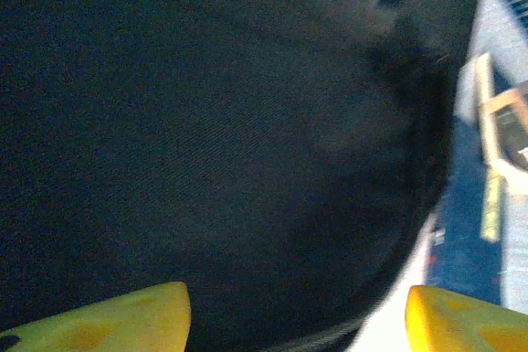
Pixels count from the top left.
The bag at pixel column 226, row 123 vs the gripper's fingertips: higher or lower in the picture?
Higher
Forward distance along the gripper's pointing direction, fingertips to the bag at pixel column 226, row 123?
104 mm
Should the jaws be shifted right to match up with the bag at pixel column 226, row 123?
Nope
